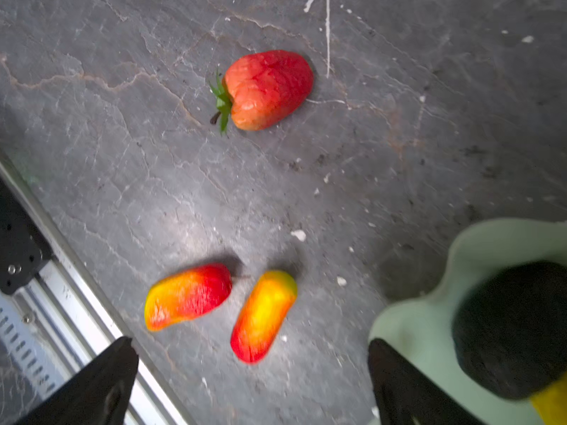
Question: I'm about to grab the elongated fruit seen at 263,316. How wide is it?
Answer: My estimate is 33 millimetres.

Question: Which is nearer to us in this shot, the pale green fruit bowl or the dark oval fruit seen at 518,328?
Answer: Looks like the dark oval fruit.

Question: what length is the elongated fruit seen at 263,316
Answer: Around 77 millimetres long.

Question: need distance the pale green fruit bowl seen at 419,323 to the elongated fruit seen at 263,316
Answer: Around 123 millimetres.

